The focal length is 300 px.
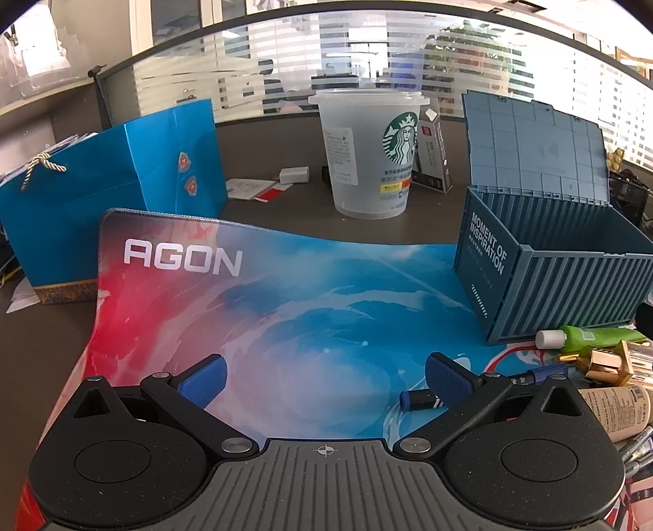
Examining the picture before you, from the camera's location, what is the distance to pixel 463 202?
444mm

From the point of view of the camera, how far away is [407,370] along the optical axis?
21.7 cm

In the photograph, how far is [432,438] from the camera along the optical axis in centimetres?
6.0

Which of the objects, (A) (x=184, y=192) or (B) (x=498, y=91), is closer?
(A) (x=184, y=192)

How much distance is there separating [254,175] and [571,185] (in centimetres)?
55.0

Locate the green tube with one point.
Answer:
(592,337)

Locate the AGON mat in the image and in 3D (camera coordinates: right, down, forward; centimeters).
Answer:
[245, 311], at (-7.8, 3.0, 27.9)

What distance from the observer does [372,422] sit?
186 millimetres

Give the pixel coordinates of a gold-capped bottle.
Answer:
(604, 364)

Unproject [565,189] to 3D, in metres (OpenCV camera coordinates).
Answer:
(0.261, -0.099, 0.246)

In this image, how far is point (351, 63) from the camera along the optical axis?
1.451 ft

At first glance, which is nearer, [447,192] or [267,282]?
[267,282]

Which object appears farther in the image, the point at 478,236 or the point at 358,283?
the point at 358,283

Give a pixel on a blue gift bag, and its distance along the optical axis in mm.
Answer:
(114, 192), 230 mm

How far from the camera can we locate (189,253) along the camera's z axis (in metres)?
0.29

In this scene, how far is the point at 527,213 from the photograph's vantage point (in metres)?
0.26

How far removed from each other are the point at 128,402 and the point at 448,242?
1.194 feet

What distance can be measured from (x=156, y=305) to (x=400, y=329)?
0.811 feet

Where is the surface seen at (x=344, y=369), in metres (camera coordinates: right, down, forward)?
(0.013, 0.068, 0.223)

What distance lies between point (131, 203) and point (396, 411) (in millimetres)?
292

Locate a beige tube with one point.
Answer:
(616,413)

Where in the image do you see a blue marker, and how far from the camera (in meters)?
(420, 399), 0.186 meters

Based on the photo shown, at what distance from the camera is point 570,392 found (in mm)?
73
